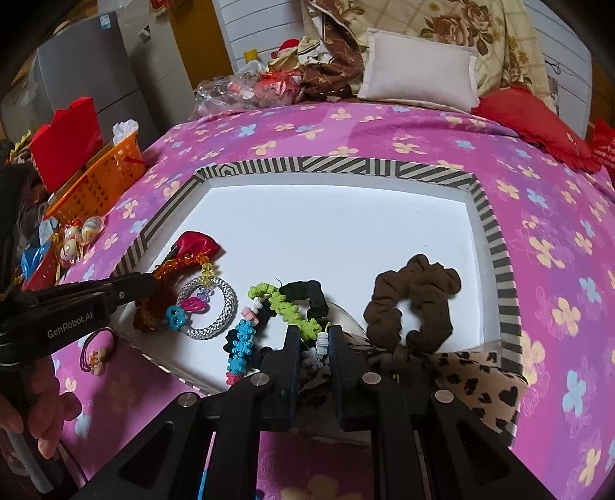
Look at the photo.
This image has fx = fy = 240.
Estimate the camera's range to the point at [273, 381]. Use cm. 7.7
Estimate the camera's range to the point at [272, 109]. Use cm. 56.6
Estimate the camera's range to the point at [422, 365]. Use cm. 10.5
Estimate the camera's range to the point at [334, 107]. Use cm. 45.6
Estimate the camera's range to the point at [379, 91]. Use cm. 57.9
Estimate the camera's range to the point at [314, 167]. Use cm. 23.4
